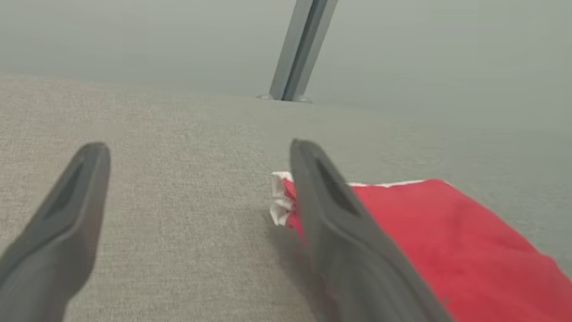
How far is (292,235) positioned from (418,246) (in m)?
0.081

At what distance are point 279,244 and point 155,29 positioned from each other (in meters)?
0.490

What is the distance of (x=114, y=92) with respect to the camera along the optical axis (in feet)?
1.296

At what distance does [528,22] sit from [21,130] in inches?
34.95

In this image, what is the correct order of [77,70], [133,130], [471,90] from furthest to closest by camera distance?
[471,90]
[77,70]
[133,130]

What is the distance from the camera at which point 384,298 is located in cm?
7.2

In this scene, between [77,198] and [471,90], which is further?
[471,90]

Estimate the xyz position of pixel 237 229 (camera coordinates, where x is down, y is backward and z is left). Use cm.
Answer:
(4.1, -27.5, 3.0)

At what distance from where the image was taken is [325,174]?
94 millimetres

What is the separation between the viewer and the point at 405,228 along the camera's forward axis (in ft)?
0.783

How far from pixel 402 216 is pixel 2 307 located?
213mm

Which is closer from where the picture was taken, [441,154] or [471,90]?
[441,154]

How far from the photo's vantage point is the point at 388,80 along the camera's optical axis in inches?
34.03

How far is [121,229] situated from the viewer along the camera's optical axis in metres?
0.247

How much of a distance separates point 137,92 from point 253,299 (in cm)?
24.5

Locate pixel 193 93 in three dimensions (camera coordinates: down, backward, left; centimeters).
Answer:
(-6.6, -43.7, 9.1)

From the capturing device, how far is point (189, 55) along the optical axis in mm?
698

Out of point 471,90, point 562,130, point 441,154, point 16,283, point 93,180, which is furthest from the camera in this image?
point 562,130

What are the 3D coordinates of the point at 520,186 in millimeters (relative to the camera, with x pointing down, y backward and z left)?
(21, -442, -204)

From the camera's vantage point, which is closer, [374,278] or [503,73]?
[374,278]

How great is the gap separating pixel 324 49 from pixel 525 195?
444 mm

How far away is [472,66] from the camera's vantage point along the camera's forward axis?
0.902 meters

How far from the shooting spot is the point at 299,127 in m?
0.421
